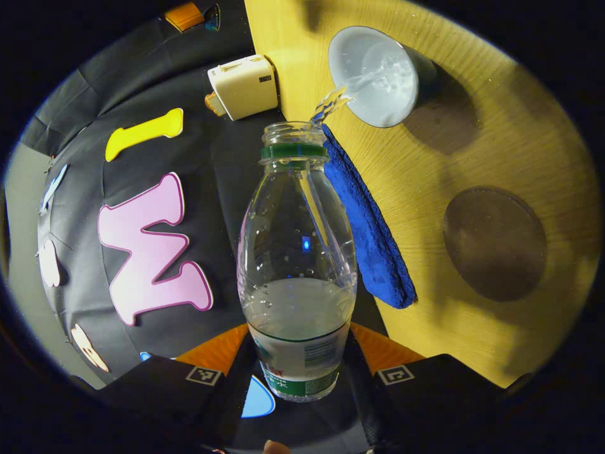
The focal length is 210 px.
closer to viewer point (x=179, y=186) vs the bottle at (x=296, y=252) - The bottle at (x=296, y=252).
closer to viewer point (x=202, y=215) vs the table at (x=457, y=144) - The table at (x=457, y=144).
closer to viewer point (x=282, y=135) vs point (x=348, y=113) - Point (x=282, y=135).
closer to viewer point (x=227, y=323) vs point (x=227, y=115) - Point (x=227, y=323).
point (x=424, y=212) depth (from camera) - 0.16 metres.
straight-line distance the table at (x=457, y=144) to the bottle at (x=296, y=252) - 0.12 metres.
